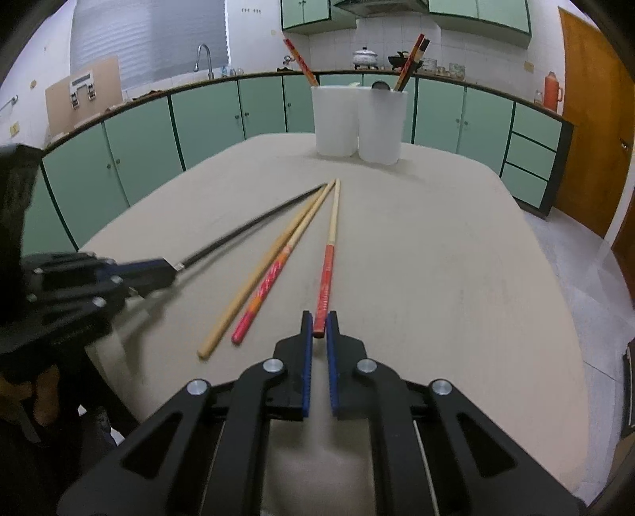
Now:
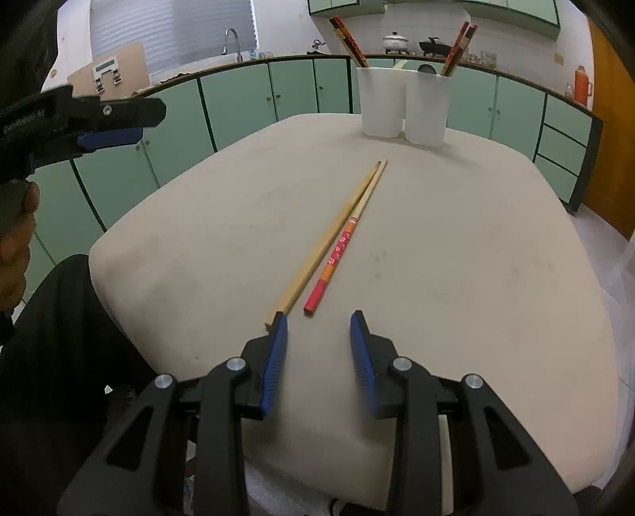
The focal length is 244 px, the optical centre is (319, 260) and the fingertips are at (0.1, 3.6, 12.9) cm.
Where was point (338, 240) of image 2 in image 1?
[269, 270]
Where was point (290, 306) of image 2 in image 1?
[220, 336]
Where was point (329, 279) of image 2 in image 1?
[257, 310]
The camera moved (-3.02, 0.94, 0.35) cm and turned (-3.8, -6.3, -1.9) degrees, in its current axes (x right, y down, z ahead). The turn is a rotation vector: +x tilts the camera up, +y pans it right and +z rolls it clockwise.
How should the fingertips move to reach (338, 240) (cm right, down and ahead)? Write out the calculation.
In image 1: (269, 270)
Lens distortion: small
With the camera's turn undone = (269, 270) rotated by (3.8, 6.3, 1.9) degrees = (296, 253)
Shift in x = 296 - 338 = -42 px
Pixels from centre = 296 - 319 = -23 px
Depth = (focal length * move right - pixels from centre * move ahead) / shift = (244 * (-3.02) - (-23) * 0.35) / (-42) = (-736.88 - (-8.05)) / (-42) = -728.83 / (-42) = 17.4 cm
Right of the camera = (x - centre x) * depth / focal length = (338 - 319) * 17.4 / 244 = 1.4 cm
Down from the camera = (y - centre y) * depth / focal length = (240 - 260) * 17.4 / 244 = -1.4 cm
From the fingertips = (right, down, depth) - fingertips = (1.4, -1.4, 17.4) - (0.1, 3.6, 12.9) = (1.3, -5.0, 4.5) cm
If I closed now, would that point be between the fingertips? no
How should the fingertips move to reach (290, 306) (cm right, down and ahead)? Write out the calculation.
In image 1: (220, 336)
Lens distortion: too large to triangulate
Depth by eye ~ 14.0 cm
Right of the camera = (x - centre x) * depth / focal length = (290 - 319) * 14.0 / 244 = -1.7 cm
Down from the camera = (y - centre y) * depth / focal length = (306 - 260) * 14.0 / 244 = 2.6 cm
From the fingertips = (right, down, depth) - fingertips = (-1.7, 2.6, 14.0) - (0.1, 3.6, 12.9) = (-1.8, -1.0, 1.1) cm
If I closed now, would that point be between the fingertips? maybe
